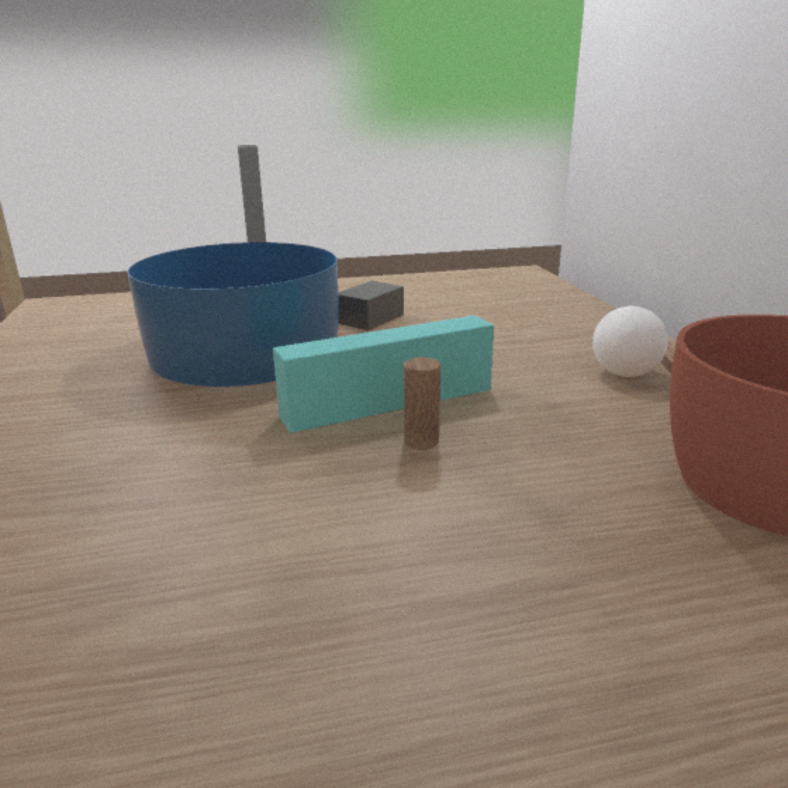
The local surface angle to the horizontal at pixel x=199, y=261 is 90 deg.
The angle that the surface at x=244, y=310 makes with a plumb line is 1 deg.
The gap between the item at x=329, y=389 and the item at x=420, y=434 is 4.5 cm.
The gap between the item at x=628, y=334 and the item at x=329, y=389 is 10.5 cm.
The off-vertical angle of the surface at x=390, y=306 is 0 deg.
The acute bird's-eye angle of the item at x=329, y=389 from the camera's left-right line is 25 deg.
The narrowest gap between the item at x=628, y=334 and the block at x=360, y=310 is 25.4 cm.
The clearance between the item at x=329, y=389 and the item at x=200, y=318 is 7.4 cm.
